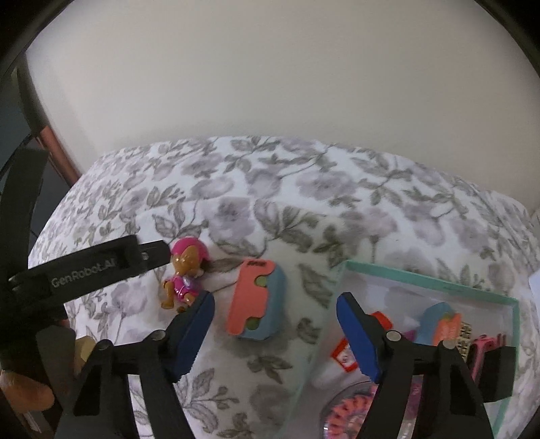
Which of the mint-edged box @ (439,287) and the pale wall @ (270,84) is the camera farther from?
The pale wall
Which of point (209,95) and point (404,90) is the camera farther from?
Point (209,95)
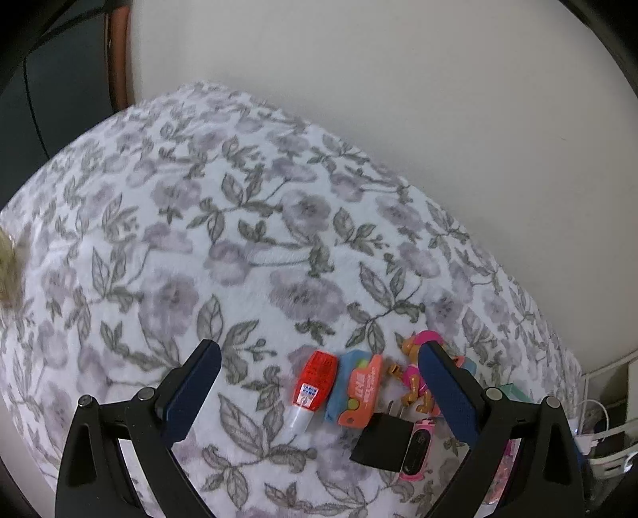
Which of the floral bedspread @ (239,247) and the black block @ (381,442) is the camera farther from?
The floral bedspread
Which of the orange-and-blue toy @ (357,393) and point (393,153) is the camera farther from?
Point (393,153)
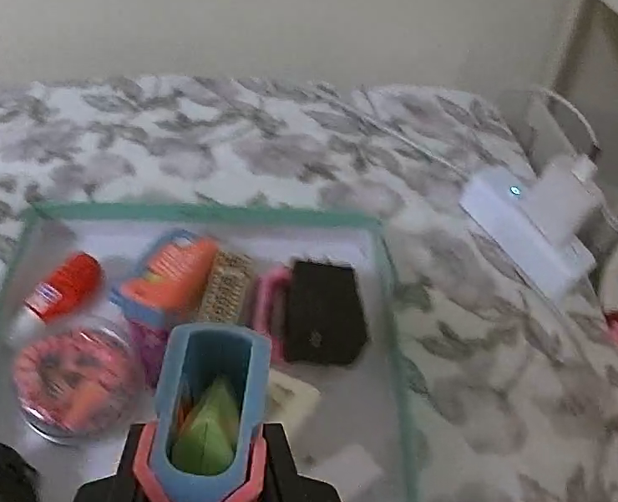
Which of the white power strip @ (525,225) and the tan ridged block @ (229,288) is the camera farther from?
The white power strip
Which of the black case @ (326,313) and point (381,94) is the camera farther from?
Point (381,94)
